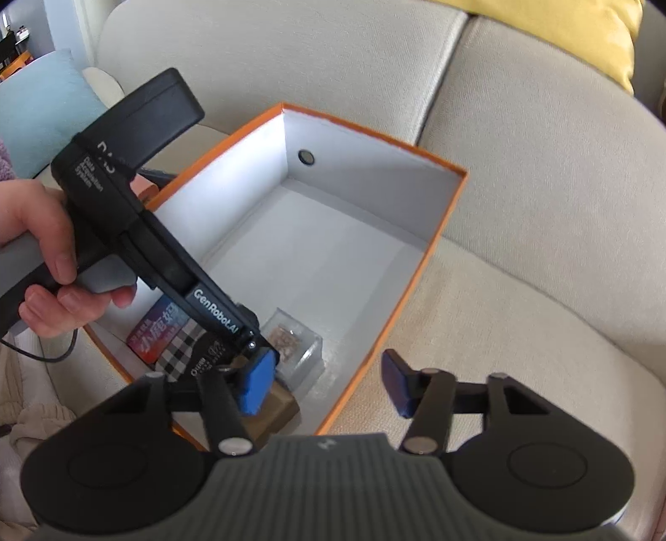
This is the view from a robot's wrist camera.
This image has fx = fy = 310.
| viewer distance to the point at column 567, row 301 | 295 millimetres. |
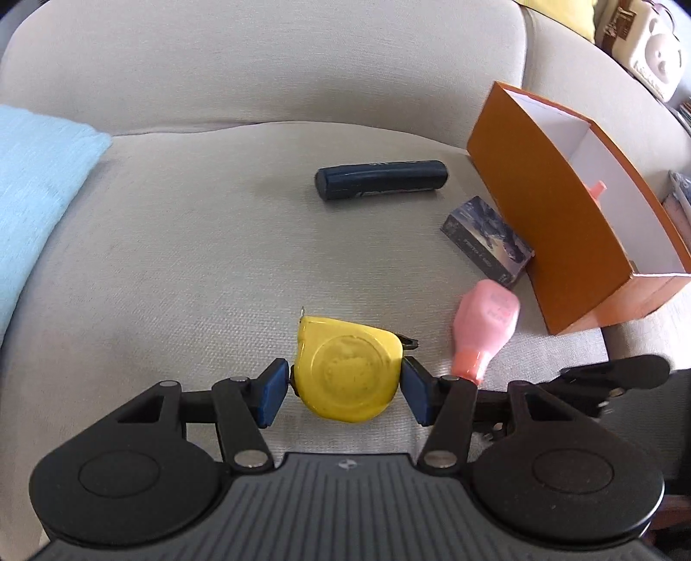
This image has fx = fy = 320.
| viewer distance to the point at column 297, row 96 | 369 millimetres. |
